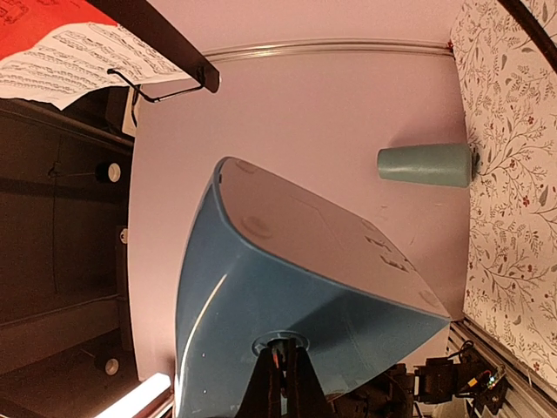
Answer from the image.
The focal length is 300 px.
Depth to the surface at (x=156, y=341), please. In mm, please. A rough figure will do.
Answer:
Around 788 millimetres.
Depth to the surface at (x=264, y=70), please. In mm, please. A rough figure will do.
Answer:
Around 772 millimetres.
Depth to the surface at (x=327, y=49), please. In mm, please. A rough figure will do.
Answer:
Around 732 millimetres.
